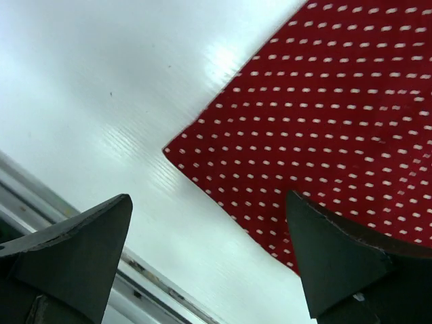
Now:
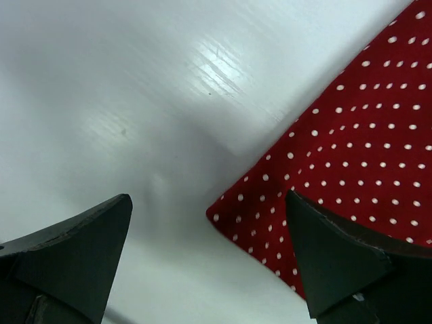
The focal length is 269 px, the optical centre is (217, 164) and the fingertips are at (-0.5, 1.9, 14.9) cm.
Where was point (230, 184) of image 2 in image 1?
[172, 137]
